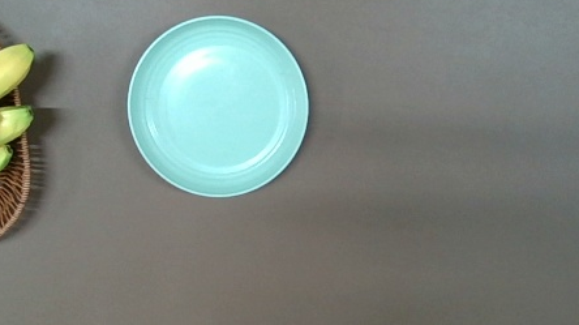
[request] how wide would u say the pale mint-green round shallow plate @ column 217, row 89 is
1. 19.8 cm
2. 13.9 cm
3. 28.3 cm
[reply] 1.
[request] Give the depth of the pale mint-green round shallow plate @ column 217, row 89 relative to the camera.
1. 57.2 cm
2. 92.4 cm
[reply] 1.
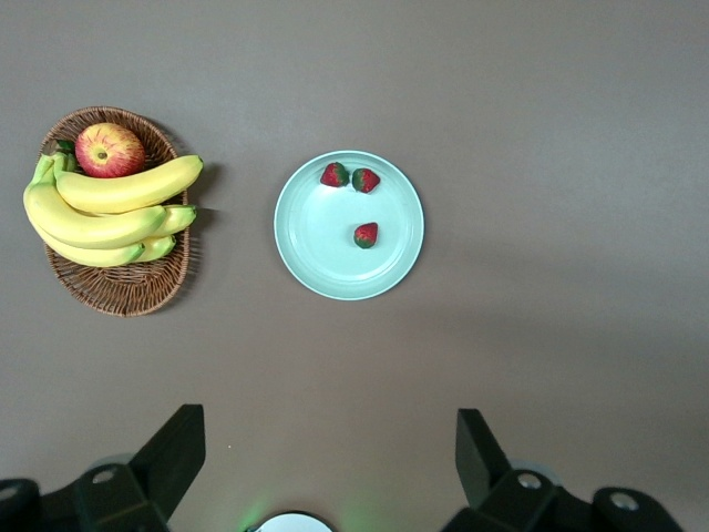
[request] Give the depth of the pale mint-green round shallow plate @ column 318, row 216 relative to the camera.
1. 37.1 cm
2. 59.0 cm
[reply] 2.
